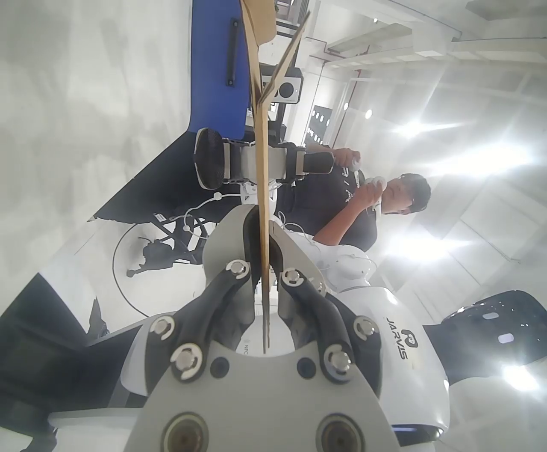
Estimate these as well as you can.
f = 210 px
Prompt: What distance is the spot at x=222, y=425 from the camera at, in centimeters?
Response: I'd estimate 4.6 cm.

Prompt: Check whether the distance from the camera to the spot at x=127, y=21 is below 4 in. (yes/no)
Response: no

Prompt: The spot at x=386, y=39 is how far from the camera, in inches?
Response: The camera is 208.9 in from the spot at x=386, y=39.

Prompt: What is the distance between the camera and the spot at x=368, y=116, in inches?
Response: 261.6 in from the camera.

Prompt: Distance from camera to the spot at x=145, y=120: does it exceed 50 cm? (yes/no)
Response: no

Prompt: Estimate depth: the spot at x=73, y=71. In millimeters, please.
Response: That's 168 mm.

